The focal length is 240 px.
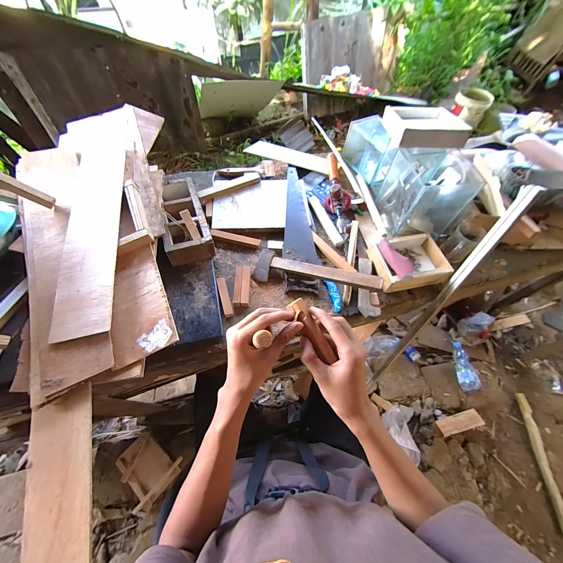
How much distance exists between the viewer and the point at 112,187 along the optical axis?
57.9cm

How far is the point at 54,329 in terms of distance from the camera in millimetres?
450

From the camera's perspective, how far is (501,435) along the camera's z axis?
1.16 m

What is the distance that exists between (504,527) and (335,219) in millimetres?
1417

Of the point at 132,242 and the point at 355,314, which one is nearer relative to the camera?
the point at 132,242

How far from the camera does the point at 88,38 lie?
1566 mm

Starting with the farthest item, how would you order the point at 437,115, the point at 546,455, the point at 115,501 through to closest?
the point at 546,455 > the point at 115,501 > the point at 437,115

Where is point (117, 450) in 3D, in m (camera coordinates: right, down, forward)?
(-0.670, 0.691, 0.995)

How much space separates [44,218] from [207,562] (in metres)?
0.71

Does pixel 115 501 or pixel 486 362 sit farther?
pixel 486 362

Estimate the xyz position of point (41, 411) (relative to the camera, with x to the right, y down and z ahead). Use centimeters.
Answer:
(-40.7, 22.0, 41.4)

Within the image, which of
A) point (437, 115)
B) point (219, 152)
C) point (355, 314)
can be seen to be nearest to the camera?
point (355, 314)

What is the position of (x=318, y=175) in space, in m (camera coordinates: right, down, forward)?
(0.124, -0.359, 0.829)

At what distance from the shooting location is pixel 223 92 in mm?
1824

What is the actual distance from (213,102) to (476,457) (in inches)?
106.69

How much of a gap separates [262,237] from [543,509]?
1643mm

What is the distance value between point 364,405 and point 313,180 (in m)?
0.71

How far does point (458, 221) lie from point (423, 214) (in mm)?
102

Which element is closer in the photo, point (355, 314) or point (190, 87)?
point (355, 314)

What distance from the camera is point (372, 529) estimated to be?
0.884 feet

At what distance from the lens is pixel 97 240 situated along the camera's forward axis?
51.5cm

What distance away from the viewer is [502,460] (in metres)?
1.11

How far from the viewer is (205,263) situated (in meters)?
0.62
